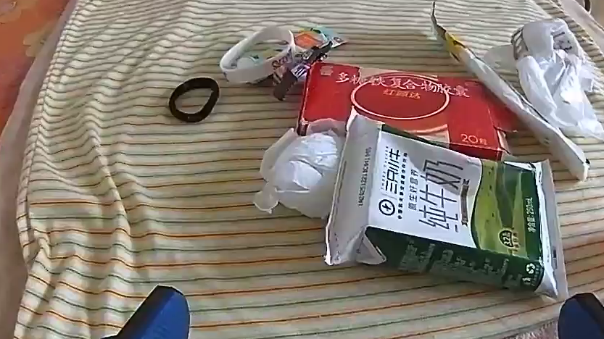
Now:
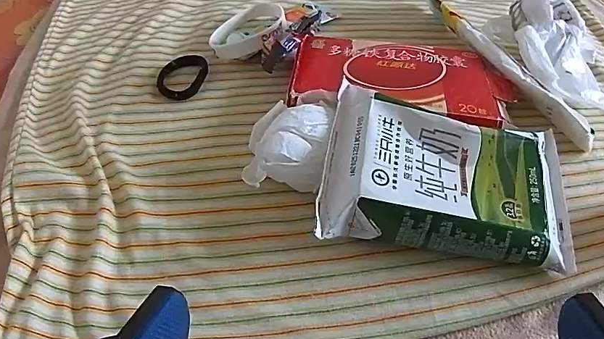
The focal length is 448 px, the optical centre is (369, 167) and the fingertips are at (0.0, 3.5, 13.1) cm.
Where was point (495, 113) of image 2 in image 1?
[495, 143]
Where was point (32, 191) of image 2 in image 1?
[48, 209]
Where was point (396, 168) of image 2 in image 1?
[401, 198]
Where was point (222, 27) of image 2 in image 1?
[232, 50]
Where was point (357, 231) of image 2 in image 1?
[364, 257]
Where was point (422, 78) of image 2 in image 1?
[426, 108]
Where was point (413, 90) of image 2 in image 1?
[418, 119]
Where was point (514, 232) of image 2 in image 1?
[510, 260]
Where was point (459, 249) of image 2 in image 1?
[459, 275]
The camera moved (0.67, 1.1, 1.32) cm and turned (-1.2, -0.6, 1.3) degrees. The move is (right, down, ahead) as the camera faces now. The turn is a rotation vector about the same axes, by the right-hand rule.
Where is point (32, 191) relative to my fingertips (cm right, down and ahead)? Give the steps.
In image 1: (48, 209)
Lens distortion: too large to triangulate
Estimated depth ~ 20.7 cm
Right of the camera ~ -19.6 cm
Down from the camera ~ 1.4 cm
From the fingertips = (right, down, depth) - fingertips = (-19.6, 1.4, 20.7) - (0.0, 3.5, 13.1) = (-19.6, -2.1, 7.6) cm
If I closed now, would that point be between the fingertips? no
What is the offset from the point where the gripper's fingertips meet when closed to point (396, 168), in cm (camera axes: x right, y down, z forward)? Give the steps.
In image 1: (401, 198)
Lens distortion: small
With the camera's turn undone = (401, 198) rotated by (1.2, 0.6, -1.3) degrees = (406, 188)
Parallax in y = 188 - 168 = 20 px
Pixels from centre = 188 - 167 = 21 px
Depth = (focal length * move down - pixels from centre * move ahead) / parallax = (448 * 1.1 - 21 * 1.32) / 20 = (492.8 - 27.72) / 20 = 465.08 / 20 = 23.3 cm
Right of the camera = (x - centre x) * depth / focal length = (396 - 369) * 23.3 / 448 = 1.4 cm
Down from the camera = (y - centre y) * depth / focal length = (168 - 167) * 23.3 / 448 = 0.1 cm
From the fingertips = (right, down, depth) - fingertips = (1.4, 0.1, 23.3) - (0.0, 3.5, 13.1) = (1.4, -3.4, 10.2) cm
If I closed now, would that point be between the fingertips? no
